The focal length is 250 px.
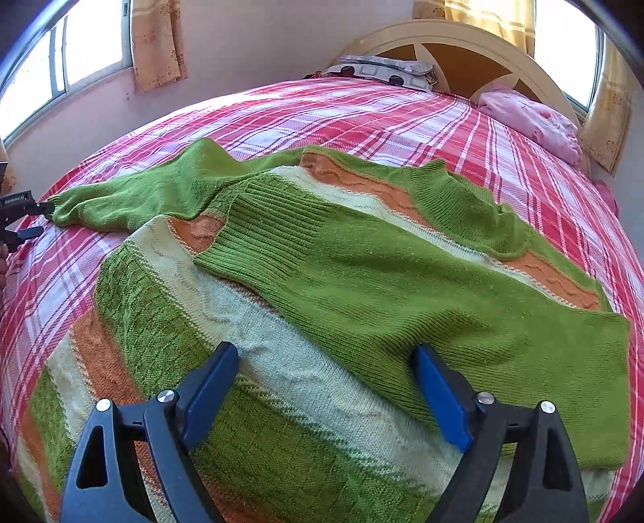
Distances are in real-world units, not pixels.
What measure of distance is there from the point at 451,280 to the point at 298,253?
89 millimetres

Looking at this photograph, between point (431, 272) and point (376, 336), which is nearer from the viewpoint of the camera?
point (376, 336)

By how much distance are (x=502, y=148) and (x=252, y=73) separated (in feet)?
5.901

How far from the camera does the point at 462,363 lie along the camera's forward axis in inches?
3.99

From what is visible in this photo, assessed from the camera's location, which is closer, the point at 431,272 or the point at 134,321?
the point at 134,321

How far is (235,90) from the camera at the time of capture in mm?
1313

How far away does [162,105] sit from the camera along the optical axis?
979 millimetres

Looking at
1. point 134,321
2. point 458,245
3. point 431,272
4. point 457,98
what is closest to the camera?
point 134,321

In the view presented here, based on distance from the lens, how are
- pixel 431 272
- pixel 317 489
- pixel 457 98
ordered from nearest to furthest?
1. pixel 317 489
2. pixel 431 272
3. pixel 457 98

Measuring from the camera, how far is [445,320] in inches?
4.46

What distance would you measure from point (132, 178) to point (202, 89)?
4.944 feet

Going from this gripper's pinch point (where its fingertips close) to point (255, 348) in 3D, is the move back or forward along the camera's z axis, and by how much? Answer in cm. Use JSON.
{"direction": "back", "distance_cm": 2.3}

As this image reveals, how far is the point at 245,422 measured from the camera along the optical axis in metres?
0.084

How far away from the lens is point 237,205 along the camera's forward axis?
15.4cm

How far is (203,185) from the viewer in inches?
6.95

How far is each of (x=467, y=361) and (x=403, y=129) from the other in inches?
15.48

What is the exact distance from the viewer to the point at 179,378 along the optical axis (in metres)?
0.089

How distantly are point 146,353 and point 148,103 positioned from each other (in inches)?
64.01

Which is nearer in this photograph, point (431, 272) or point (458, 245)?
point (431, 272)

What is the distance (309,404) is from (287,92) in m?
0.813

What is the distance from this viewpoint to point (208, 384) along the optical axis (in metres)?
0.075

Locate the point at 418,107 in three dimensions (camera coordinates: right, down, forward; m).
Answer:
(0.268, -0.481, 0.542)

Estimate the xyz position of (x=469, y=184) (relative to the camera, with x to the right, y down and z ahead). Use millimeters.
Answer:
(149, -95, 209)

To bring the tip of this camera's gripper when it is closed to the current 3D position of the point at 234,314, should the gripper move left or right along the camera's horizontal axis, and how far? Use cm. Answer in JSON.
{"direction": "left", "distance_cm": 4.5}

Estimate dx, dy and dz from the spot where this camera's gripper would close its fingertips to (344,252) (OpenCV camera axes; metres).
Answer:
(0.010, -0.050, 0.007)

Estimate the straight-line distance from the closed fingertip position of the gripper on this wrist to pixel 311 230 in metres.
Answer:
0.067

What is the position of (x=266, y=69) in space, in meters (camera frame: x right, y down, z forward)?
(-0.442, -1.601, 1.373)
